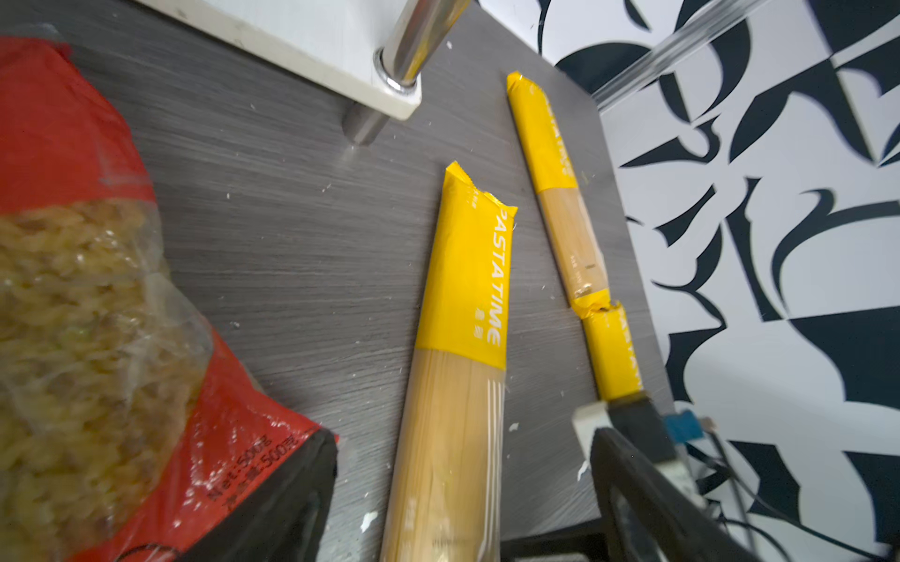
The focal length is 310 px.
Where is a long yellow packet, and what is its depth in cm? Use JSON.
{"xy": [442, 525], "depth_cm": 18.5}
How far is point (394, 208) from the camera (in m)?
0.259
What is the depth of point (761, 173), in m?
0.494
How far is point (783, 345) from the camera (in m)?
0.467
